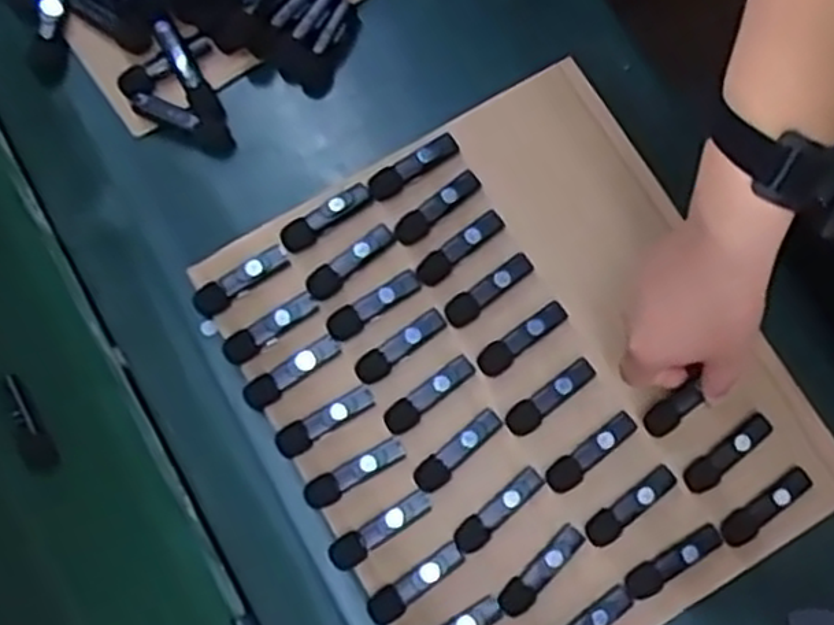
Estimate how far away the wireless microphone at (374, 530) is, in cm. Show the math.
Edge pixels: (333, 563), (425, 494)
Real span parallel to the image plane ≈ 7.0 cm
Apparent span = √((425 - 333)² + (563 - 494)²) = 115 px
Focal length ≈ 920 px
Depth = focal length · real span / apparent span = 920 · 7.0 / 115 = 56.0 cm
